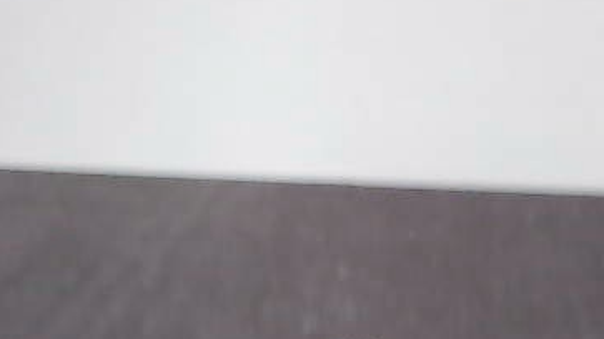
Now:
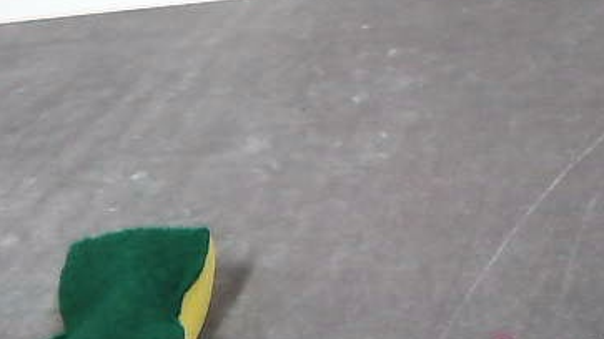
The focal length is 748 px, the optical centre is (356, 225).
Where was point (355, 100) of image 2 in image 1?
[304, 328]
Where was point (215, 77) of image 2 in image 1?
[176, 275]
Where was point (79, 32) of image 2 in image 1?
[46, 192]
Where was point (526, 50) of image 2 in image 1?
[460, 293]
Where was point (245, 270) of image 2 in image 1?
out of view
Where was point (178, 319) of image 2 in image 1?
out of view
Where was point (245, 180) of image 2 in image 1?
out of view
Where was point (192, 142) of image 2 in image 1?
out of view
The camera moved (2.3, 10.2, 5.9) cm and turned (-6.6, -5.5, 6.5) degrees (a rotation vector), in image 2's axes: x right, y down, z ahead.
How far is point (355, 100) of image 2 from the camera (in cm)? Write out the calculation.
In image 1: (304, 328)
Lens distortion: small
Without the rotation = (304, 328) rotated by (6.6, 5.5, -6.5) degrees = (383, 242)
Shift in y = 242 - 100 = 142 px
Pixels from centre = 242 - 225 = 17 px
Depth = (focal length * move down - pixels from centre * move ahead) / shift = (748 * 10.2 - 17 * 5.9) / 142 = (7629.6 - 100.3) / 142 = 7529.3 / 142 = 53.0 cm
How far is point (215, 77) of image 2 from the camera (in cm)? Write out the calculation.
In image 1: (176, 275)
Lens distortion: small
Without the rotation = (176, 275) rotated by (6.6, 5.5, -6.5) degrees = (253, 204)
Shift in y = 204 - 77 = 127 px
Pixels from centre = 204 - 225 = -21 px
Depth = (focal length * move down - pixels from centre * move ahead) / shift = (748 * 10.2 - (-21) * 5.9) / 127 = (7629.6 - (-123.9)) / 127 = 7753.5 / 127 = 61.1 cm
